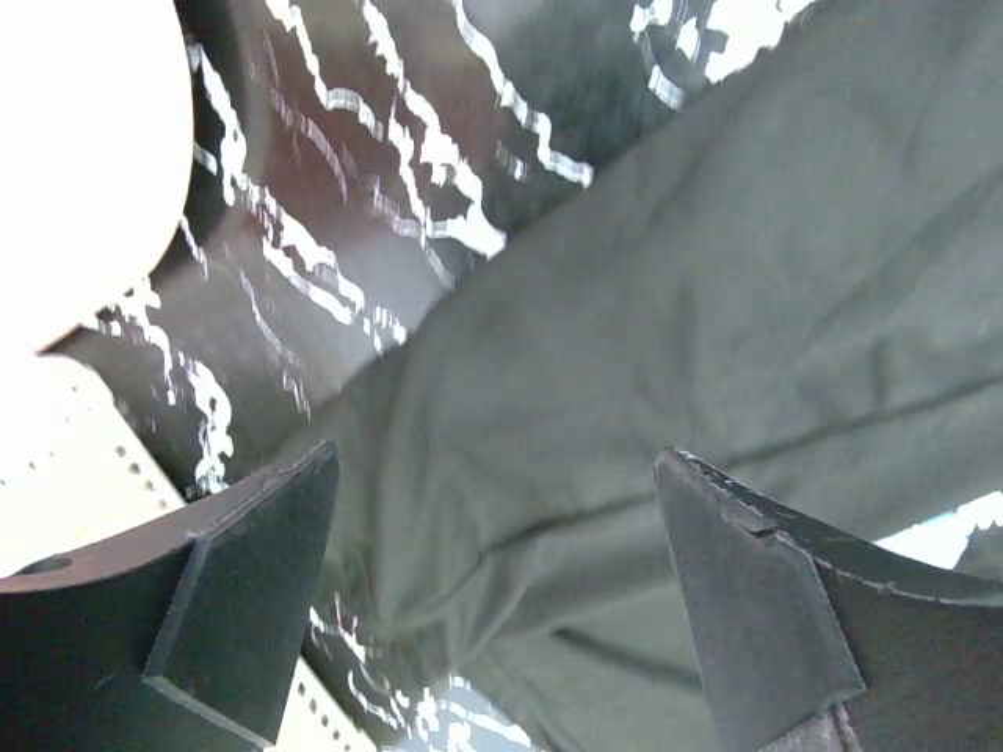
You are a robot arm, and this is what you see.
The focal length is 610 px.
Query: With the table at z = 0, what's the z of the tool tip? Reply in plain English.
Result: The tool tip's height over the table is 7.8 cm.
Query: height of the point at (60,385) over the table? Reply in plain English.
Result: The point at (60,385) is 2.6 cm above the table.
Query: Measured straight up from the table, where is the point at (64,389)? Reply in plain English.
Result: The point at (64,389) is 2.6 cm above the table.
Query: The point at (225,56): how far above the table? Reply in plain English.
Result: Relative to the table, the height of the point at (225,56) is 0.0 cm.
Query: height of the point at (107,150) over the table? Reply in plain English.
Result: The point at (107,150) is 2.5 cm above the table.
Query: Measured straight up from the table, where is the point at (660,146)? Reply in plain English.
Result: Relative to the table, the height of the point at (660,146) is 0.0 cm.
